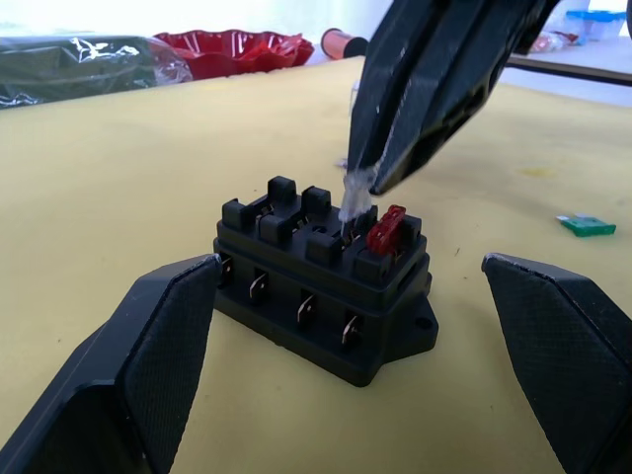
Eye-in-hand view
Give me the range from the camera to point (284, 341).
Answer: 11.9 cm
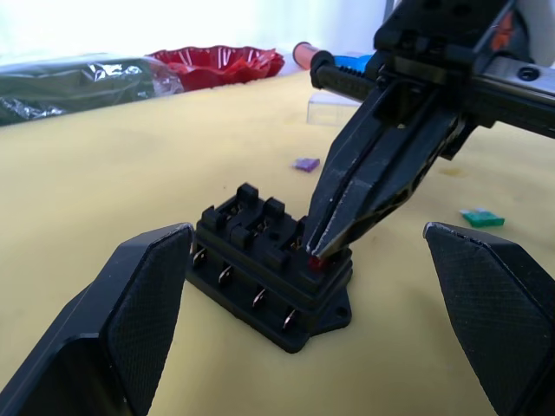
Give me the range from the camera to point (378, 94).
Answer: 13.1 cm
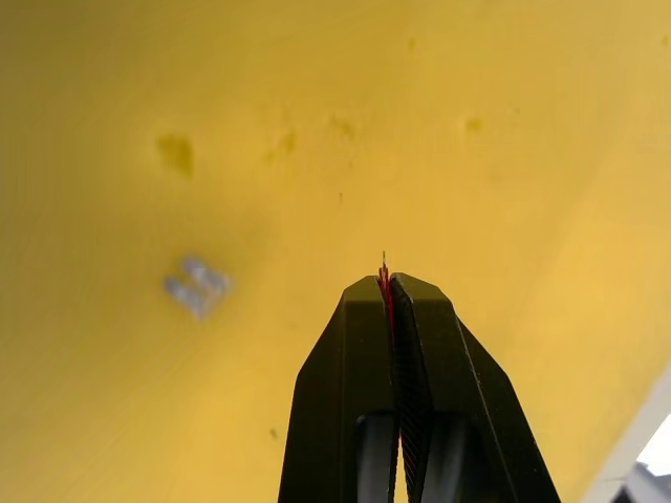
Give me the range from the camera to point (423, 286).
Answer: 8.5 cm
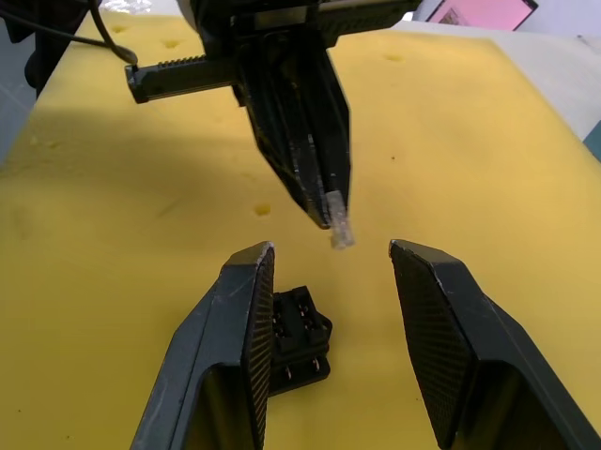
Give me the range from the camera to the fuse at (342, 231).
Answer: 11.6 cm
